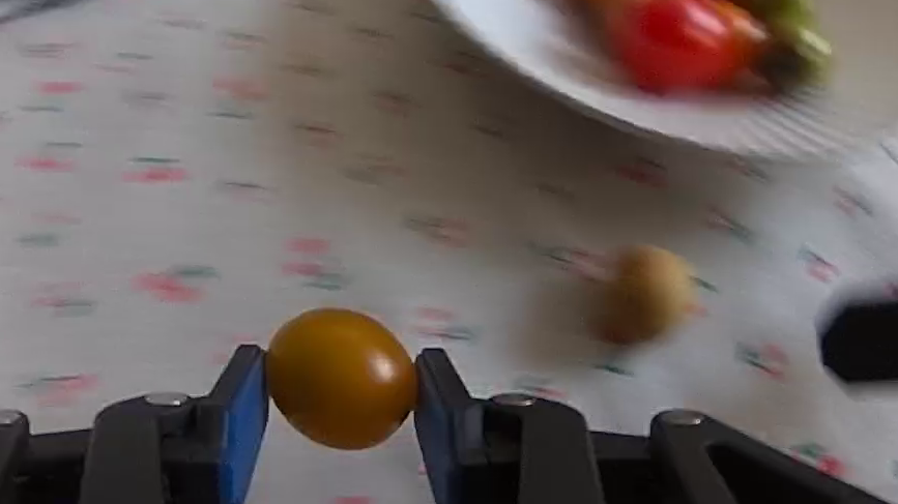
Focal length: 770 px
### If you cut out the yellow-orange tomato near (343, 382) and the red tomato near (671, 40) and pasted them in a row keeping their left-to-right order, which would be leftmost, the red tomato near (671, 40) or the yellow-orange tomato near (343, 382)?
The yellow-orange tomato

### If a detector's box slid from the red tomato near (671, 40) onto the yellow-orange tomato near (343, 382) by mistake, did it slide right or left?
Left

### If the gripper traveled in a straight line from the camera to each object, which trip would be longer, the yellow-orange tomato near (343, 382) or the red tomato near (671, 40)?
The red tomato

